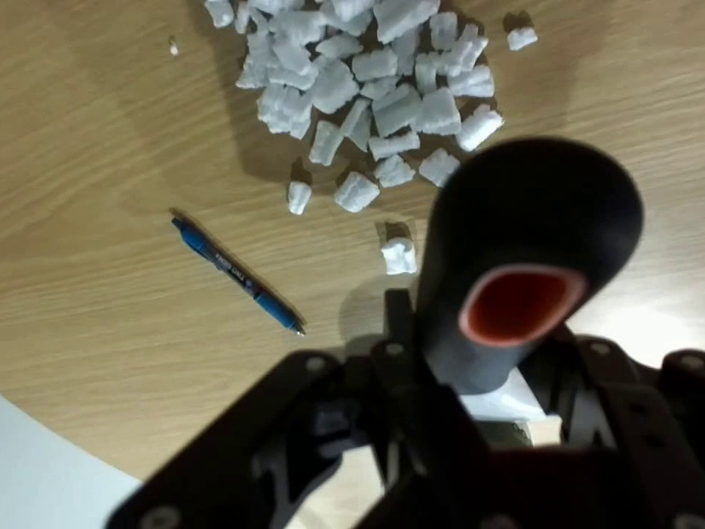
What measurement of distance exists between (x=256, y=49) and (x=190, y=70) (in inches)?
2.07

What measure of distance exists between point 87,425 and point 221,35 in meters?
0.50

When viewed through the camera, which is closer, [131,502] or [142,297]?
[131,502]

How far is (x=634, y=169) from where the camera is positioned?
32.7cm

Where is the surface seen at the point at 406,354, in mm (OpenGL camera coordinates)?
(12, -21, -124)

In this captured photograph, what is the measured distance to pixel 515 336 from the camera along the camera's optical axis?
126 mm

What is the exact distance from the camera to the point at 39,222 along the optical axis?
0.46 meters

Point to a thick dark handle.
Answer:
(534, 195)

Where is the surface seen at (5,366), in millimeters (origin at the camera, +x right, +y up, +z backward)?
(-377, -112, -594)

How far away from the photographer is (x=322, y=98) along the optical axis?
327 mm

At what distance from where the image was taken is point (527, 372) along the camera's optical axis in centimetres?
14.6

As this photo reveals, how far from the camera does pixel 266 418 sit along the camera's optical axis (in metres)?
0.10

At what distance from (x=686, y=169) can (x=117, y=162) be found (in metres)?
0.38

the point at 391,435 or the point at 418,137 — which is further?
the point at 418,137

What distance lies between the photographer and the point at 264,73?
331 mm

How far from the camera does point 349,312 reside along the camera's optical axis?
0.45 m

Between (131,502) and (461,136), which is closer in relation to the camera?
(131,502)

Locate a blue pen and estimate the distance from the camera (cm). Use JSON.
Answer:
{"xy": [238, 276], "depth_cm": 43.7}
